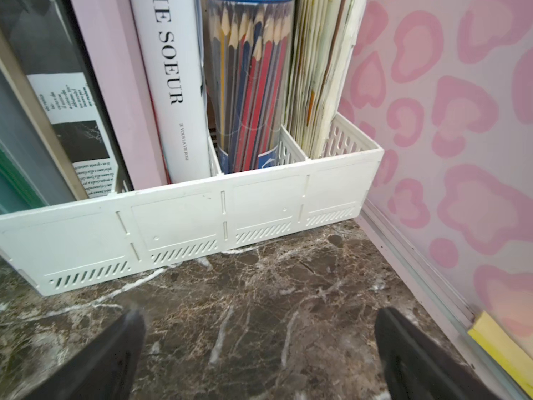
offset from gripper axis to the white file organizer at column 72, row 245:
Left 5.7 inches, down 1.3 inches.
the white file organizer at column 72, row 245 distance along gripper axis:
3.3 inches.
